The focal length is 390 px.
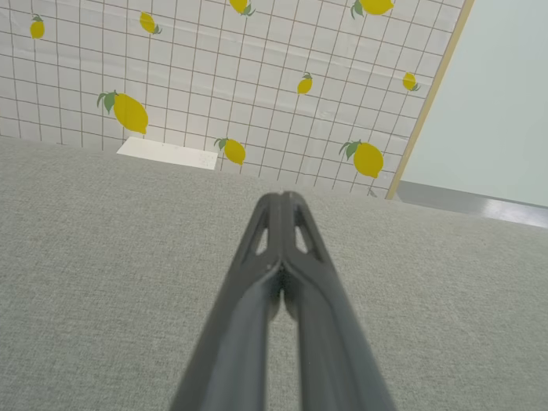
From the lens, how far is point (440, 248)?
0.388m

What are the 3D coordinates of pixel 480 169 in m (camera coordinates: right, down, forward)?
(0.632, -0.114, 1.176)

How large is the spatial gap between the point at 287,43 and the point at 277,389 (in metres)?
0.742

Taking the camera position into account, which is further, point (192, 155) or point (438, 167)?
point (438, 167)

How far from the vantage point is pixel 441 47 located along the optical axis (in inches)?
32.25

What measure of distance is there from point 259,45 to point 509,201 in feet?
3.188

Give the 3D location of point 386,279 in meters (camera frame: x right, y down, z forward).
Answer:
(0.092, 0.060, 0.322)

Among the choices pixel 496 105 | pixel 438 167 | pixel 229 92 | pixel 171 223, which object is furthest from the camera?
pixel 438 167

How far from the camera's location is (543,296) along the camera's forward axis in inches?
13.98

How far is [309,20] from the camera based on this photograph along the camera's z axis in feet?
2.559

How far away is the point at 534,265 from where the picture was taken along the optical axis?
403mm

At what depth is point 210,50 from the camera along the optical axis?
80.6 centimetres

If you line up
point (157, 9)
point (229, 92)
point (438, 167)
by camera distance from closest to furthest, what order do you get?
point (157, 9)
point (229, 92)
point (438, 167)

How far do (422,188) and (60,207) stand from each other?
1.122 m

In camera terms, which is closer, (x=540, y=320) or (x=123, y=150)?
(x=540, y=320)

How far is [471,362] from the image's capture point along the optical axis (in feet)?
0.882

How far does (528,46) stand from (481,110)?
194 millimetres

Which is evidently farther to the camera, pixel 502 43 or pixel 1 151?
pixel 502 43

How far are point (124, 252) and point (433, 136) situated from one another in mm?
1034

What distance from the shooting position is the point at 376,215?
423 mm

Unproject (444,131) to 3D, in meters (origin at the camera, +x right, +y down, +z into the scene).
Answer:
(0.489, -0.216, 1.101)

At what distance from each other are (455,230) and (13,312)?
416 mm

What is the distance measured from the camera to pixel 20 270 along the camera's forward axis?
0.250 m
